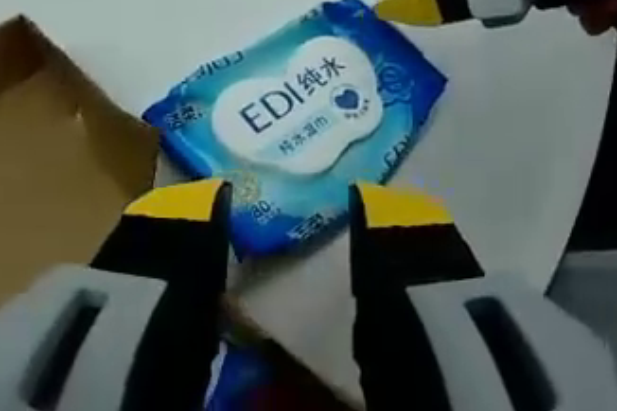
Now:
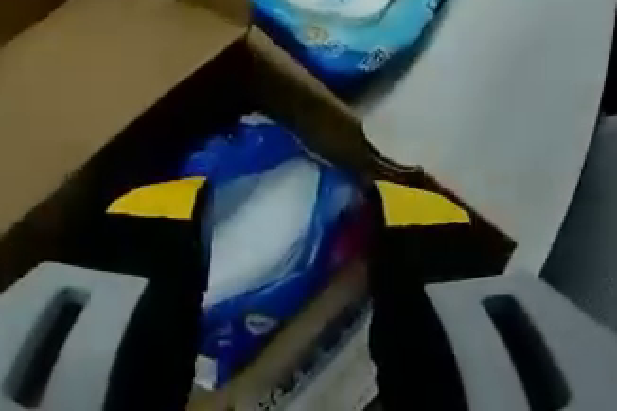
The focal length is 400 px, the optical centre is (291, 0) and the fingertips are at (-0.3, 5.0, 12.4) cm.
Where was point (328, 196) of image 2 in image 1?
[232, 375]
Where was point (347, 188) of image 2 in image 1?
[254, 370]
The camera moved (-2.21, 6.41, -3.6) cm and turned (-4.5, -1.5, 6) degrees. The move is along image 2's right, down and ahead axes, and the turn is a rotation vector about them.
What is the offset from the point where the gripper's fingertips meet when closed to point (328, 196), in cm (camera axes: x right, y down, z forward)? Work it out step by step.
Match in image 1: (232, 375)
Lens distortion: too large to triangulate
Depth ≈ 16.2 cm
Right of the camera ≈ 1.6 cm
Down from the camera ≈ 8.7 cm
Offset = (right, down, depth) − fingertips = (1.6, 8.7, 16.2) − (-0.3, 5.0, 12.4) = (1.9, 3.7, 3.8) cm
Is that point where the fingertips would close? no
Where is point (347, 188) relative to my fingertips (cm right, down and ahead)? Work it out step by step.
Match in image 1: (254, 370)
Lens distortion: too large to triangulate
Depth ≈ 16.6 cm
Right of the camera ≈ 2.5 cm
Down from the camera ≈ 8.5 cm
Offset = (right, down, depth) − fingertips = (2.5, 8.5, 16.6) − (-0.3, 5.0, 12.4) = (2.8, 3.5, 4.2) cm
Is that point where the fingertips would close? no
